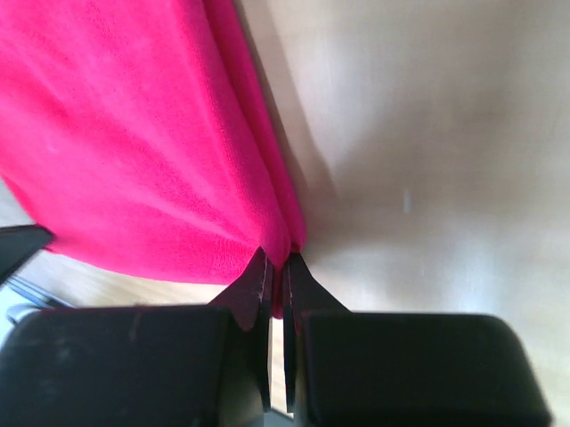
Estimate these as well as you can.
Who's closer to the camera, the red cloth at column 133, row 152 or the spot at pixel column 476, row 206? spot at pixel column 476, row 206
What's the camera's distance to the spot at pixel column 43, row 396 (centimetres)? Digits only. 3.0
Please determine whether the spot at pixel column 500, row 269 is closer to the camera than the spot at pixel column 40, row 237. Yes.
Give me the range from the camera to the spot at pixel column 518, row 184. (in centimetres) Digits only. 8.8
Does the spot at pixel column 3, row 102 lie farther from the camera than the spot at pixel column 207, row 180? Yes.
